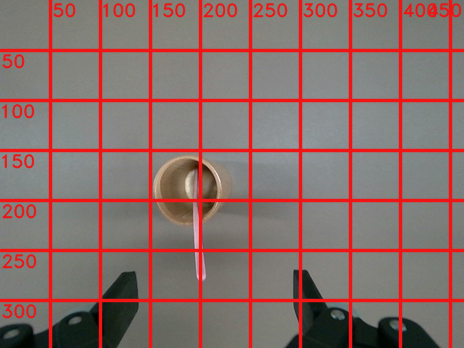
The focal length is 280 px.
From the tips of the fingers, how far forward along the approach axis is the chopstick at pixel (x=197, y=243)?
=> 124 mm.
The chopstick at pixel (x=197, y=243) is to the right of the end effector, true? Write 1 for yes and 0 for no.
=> 0
